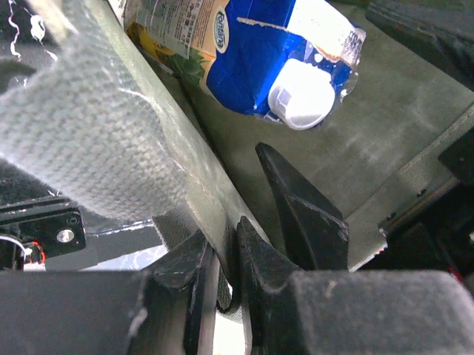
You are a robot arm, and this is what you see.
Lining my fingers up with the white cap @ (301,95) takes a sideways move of 36 millimetres to the right.
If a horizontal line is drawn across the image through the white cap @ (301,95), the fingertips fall below it.
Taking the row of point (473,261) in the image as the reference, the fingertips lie above it.
